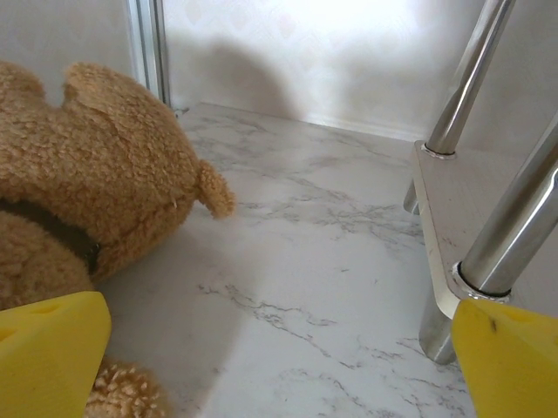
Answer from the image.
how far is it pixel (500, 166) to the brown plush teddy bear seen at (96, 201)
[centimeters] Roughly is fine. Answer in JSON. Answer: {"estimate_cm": 31}
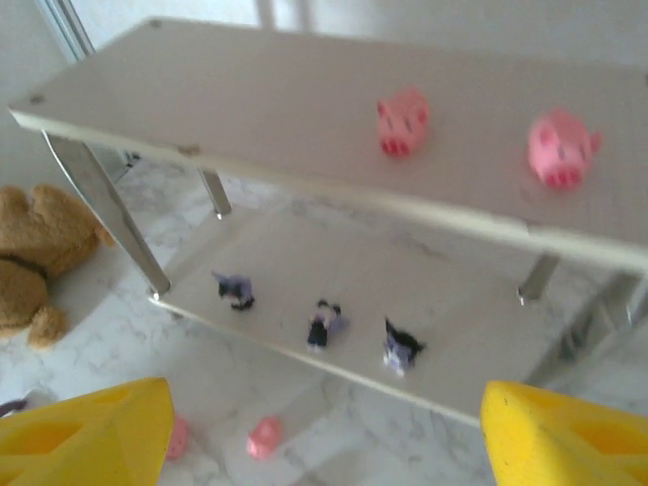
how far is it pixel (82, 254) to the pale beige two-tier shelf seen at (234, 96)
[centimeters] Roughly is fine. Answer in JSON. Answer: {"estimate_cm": 48}
